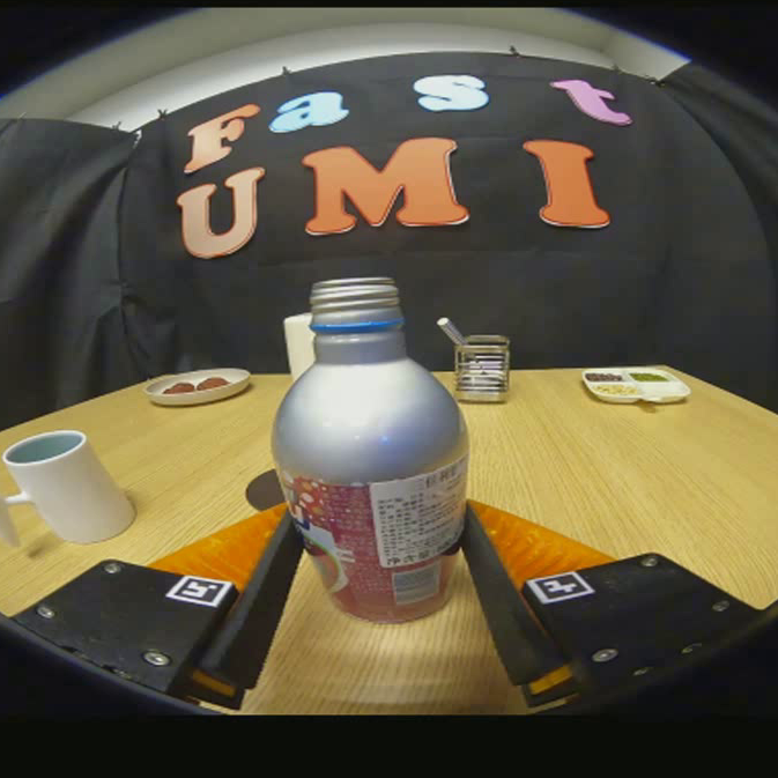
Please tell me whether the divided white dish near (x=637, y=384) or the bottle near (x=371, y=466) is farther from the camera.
The divided white dish is further.
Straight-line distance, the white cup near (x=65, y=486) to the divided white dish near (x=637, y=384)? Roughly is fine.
About 0.54 metres.
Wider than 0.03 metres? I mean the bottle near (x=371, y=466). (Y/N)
Y
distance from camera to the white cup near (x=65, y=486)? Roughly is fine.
It's 0.15 metres away.
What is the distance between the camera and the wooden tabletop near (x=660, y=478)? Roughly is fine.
Depth: 0.22 metres.
